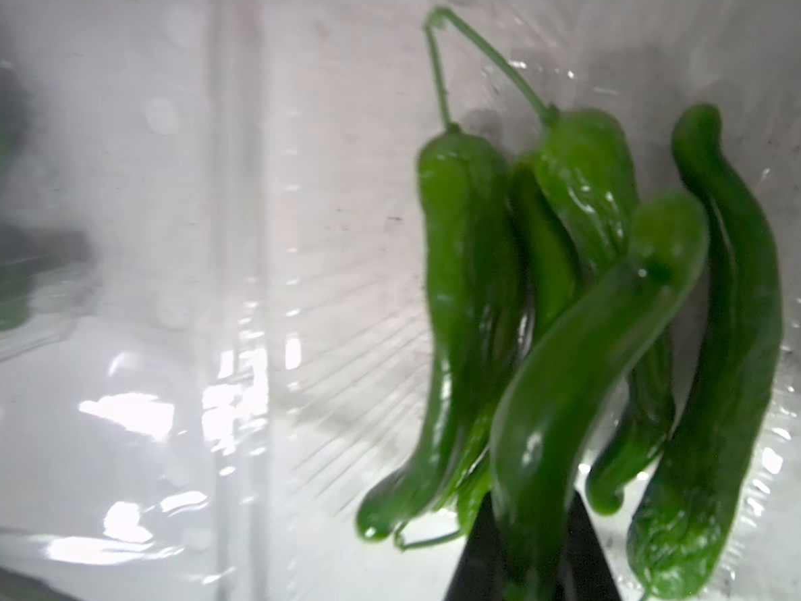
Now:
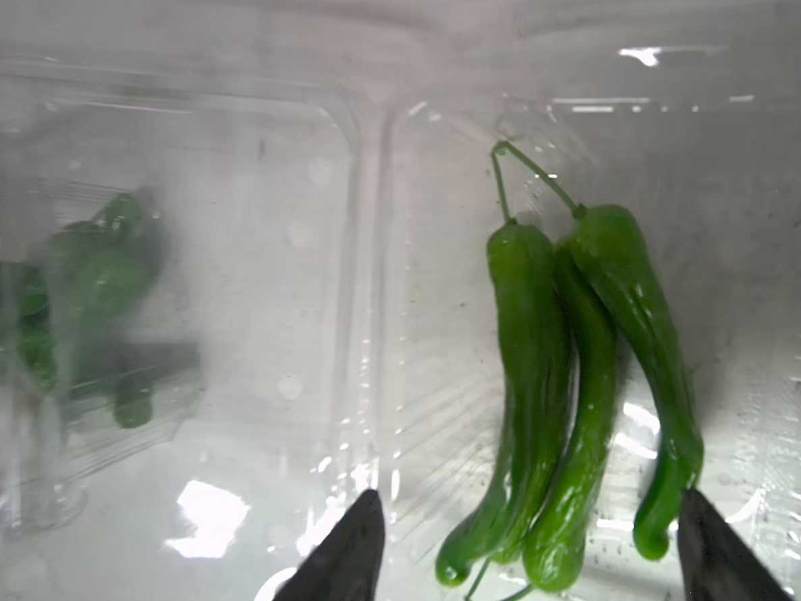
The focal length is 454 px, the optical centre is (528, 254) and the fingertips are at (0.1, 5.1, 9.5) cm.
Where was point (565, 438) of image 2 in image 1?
[511, 394]
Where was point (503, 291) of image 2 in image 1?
[435, 226]
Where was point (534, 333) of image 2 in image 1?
[473, 285]
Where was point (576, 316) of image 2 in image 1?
[534, 254]
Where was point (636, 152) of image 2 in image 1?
[634, 39]
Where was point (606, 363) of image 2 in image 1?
[566, 315]
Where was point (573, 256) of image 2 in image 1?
[537, 178]
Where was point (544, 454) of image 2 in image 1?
[485, 407]
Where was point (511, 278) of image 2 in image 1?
[447, 210]
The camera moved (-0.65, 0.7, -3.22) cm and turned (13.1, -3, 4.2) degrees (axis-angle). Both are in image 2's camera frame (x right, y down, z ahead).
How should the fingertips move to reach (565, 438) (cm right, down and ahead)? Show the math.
Match in image 1: (511, 394)
Lens distortion: small
Corrected for the turn = (511, 394) rotated by (-13.1, 3, -4.2) degrees = (550, 519)
Disparity in y = 519 - 438 = 81 px
Pixels from centre = 519 - 254 = 265 px
Depth = (focal length * move down - pixels from centre * move ahead) / disparity = (454 * 0.7 - 265 * (-3.22)) / 81 = (317.8 - (-853.3)) / 81 = 1171.1 / 81 = 14.5 cm
Right of the camera: about 1.2 cm
Down from the camera: about 5.5 cm
From the fingertips = (right, down, depth) - fingertips = (1.2, 5.5, 14.5) - (0.1, 5.1, 9.5) = (1.1, 0.4, 5.0) cm
Between the fingers? no
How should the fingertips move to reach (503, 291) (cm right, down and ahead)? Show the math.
Match in image 1: (435, 226)
Lens distortion: small
Corrected for the turn = (435, 226) rotated by (-13.1, 3, -4.2) degrees = (461, 336)
Disparity in y = 336 - 291 = 45 px
Pixels from centre = 336 - 254 = 82 px
Depth = (focal length * move down - pixels from centre * move ahead) / disparity = (454 * 0.7 - 82 * (-3.22)) / 45 = (317.8 - (-264.04)) / 45 = 581.84 / 45 = 12.9 cm
Right of the camera = (x - centre x) * depth / focal length = (503 - 528) * 12.9 / 454 = -0.7 cm
Down from the camera = (y - centre y) * depth / focal length = (291 - 254) * 12.9 / 454 = 1.1 cm
From the fingertips = (right, down, depth) - fingertips = (-0.7, 1.1, 12.9) - (0.1, 5.1, 9.5) = (-0.8, -4.0, 3.4) cm
Between the fingers? no
